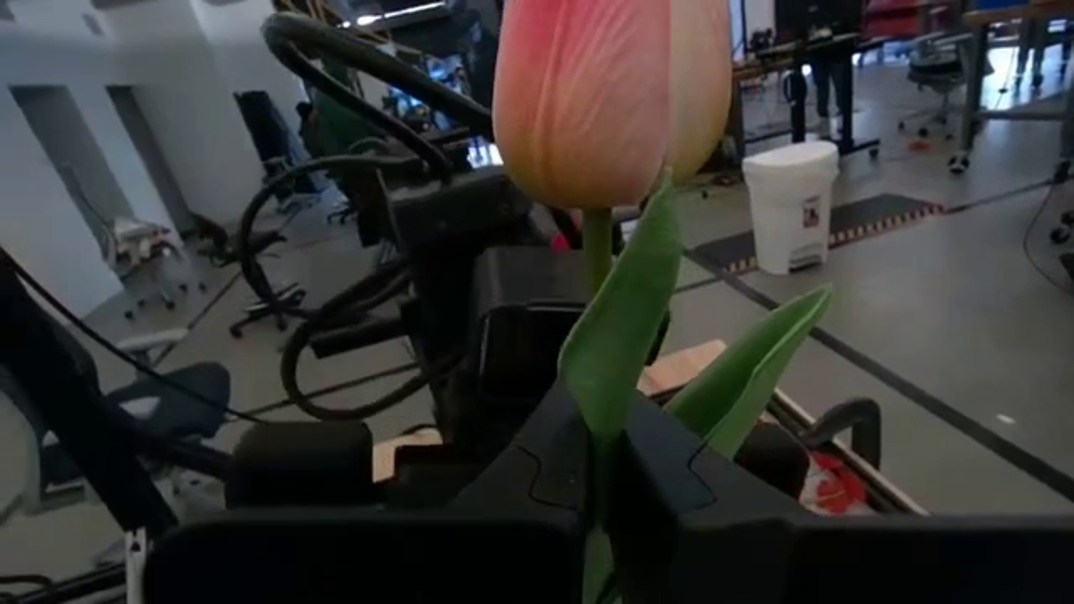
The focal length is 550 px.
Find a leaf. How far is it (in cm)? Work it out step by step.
Location: (613, 334)
Edge pixels: (595, 297), (659, 321)
Apparent size = sqrt((659 - 595)**2 + (321 - 297)**2) = 68 px
Actual size ~ 1.0 cm
Distance = focal length * actual size / apparent size = 550 * 1.0 / 68 = 8.1 cm
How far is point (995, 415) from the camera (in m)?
1.71
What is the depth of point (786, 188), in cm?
265.7
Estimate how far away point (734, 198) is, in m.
4.14
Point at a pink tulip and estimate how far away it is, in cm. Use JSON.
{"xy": [613, 67], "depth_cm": 7.9}
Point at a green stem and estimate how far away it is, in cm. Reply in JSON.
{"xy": [601, 220], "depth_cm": 9.6}
